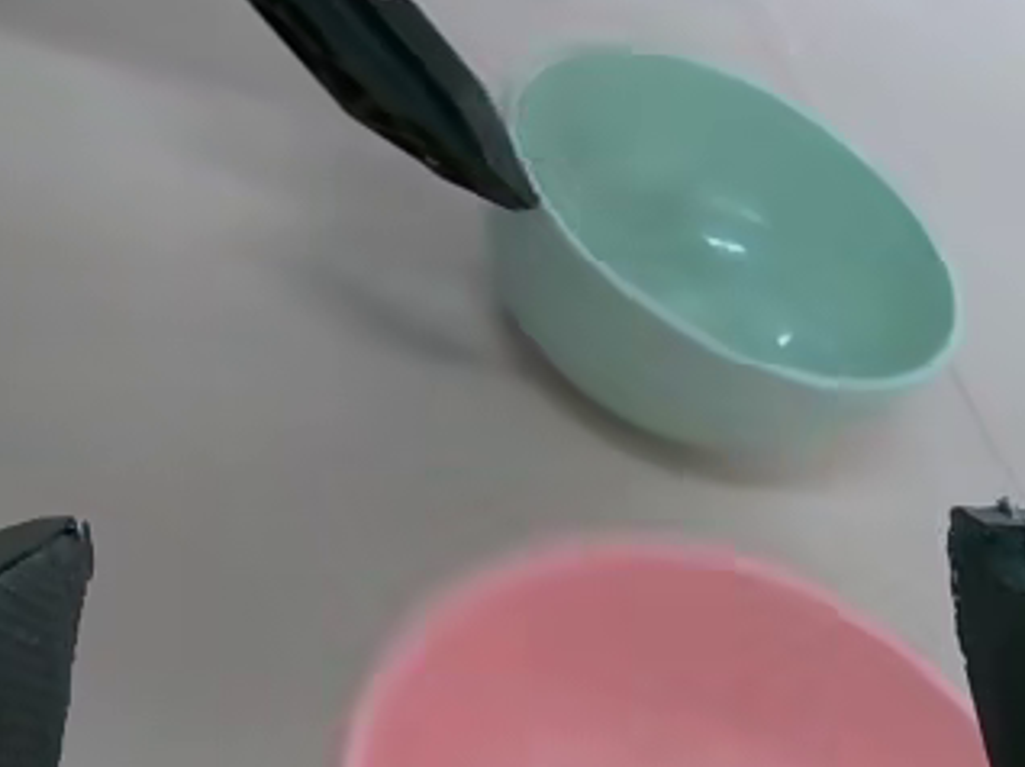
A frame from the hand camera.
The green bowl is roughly 12 centimeters across.
